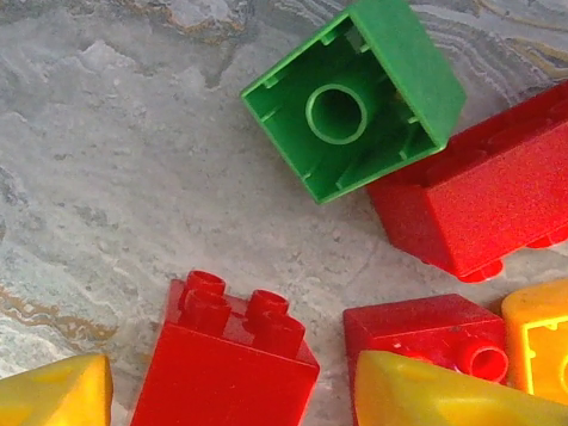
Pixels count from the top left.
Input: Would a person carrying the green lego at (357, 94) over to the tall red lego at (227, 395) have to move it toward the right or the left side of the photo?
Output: left
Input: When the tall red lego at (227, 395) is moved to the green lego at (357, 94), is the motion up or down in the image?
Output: up
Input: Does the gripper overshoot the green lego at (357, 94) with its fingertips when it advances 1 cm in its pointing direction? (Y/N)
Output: N
